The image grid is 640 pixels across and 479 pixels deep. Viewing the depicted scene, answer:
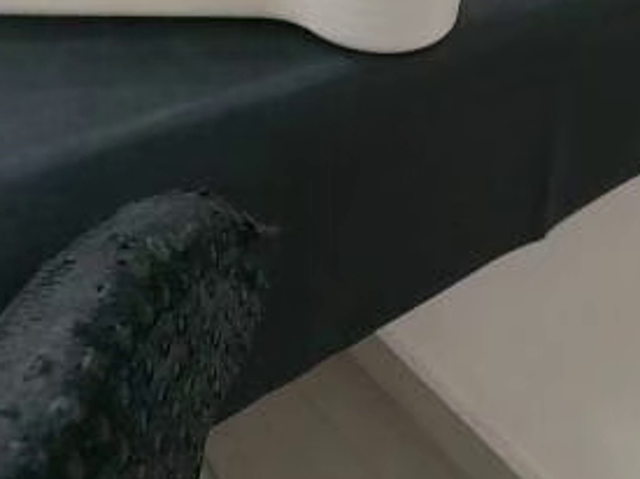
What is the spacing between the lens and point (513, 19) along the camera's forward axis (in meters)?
0.32

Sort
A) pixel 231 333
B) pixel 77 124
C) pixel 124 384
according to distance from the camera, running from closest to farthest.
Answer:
pixel 124 384 → pixel 231 333 → pixel 77 124

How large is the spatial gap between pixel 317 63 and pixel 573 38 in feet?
0.36

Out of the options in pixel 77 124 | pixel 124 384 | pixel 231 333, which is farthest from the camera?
pixel 77 124

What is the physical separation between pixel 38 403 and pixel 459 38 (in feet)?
0.85

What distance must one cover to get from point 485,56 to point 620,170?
0.12m

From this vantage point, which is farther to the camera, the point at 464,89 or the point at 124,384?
the point at 464,89

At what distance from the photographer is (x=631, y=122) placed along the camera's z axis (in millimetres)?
388

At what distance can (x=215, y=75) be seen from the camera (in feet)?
0.92

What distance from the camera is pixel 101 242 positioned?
0.08m

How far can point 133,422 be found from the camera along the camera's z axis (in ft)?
0.24

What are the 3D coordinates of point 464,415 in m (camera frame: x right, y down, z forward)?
(0.140, 0.168, 0.920)

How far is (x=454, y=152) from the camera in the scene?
1.079 ft

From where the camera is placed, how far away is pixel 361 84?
11.46 inches

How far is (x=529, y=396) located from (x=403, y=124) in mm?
603

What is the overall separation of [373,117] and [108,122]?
83mm

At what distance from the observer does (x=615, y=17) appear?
348mm

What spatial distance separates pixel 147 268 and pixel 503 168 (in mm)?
284

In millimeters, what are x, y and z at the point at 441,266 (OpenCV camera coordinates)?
(46, 10, 357)

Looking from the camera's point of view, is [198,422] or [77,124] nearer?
[198,422]

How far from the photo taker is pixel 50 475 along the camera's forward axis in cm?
6.5

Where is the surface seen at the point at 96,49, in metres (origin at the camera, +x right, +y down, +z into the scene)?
(-0.064, -0.055, 0.280)

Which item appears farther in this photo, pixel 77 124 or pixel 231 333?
pixel 77 124
